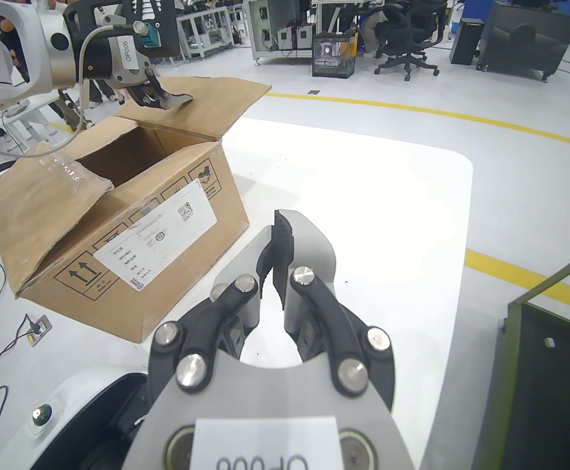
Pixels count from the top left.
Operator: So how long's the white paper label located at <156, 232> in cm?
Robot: 12.6 cm.
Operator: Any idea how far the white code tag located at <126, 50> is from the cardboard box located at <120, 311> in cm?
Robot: 29.9 cm.
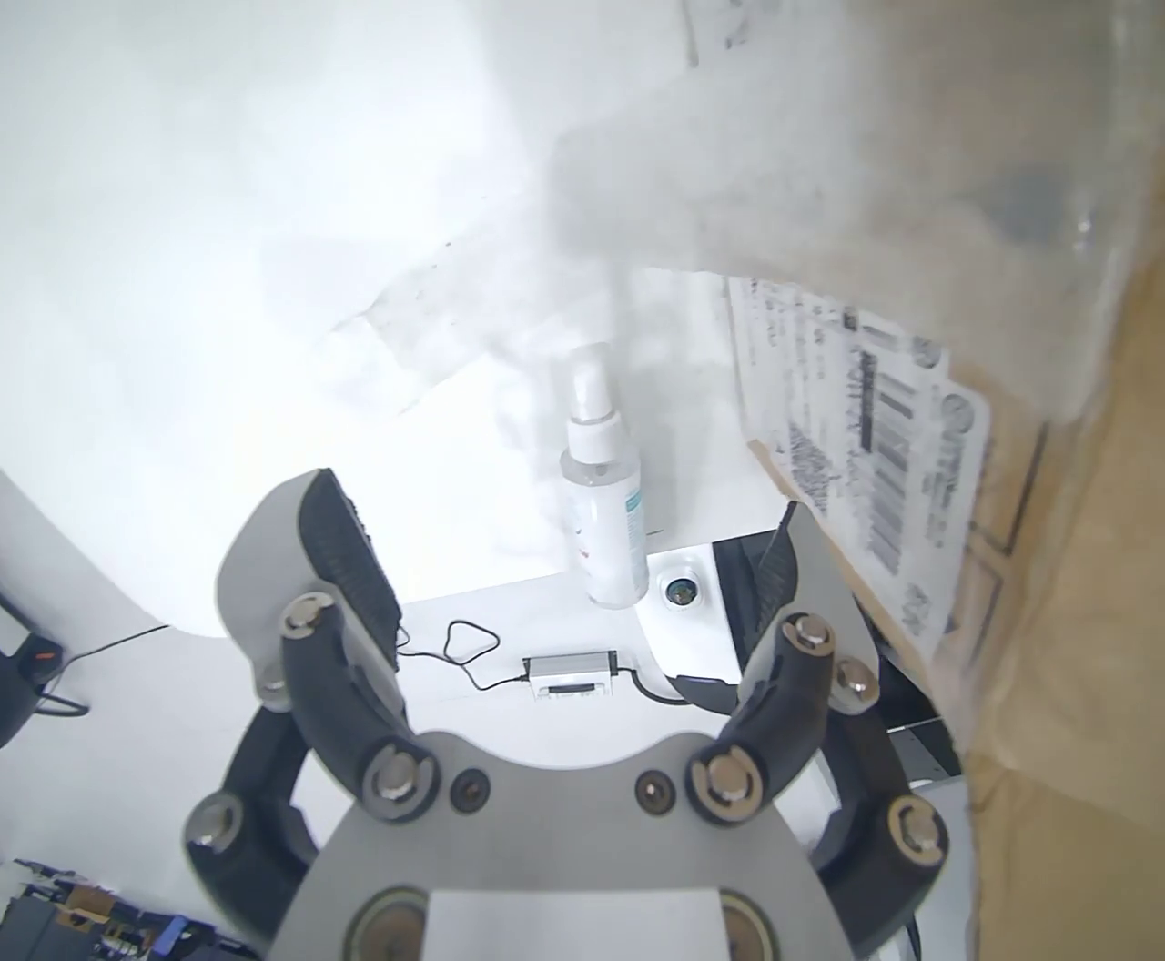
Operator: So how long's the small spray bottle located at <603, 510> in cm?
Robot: 14.1 cm.
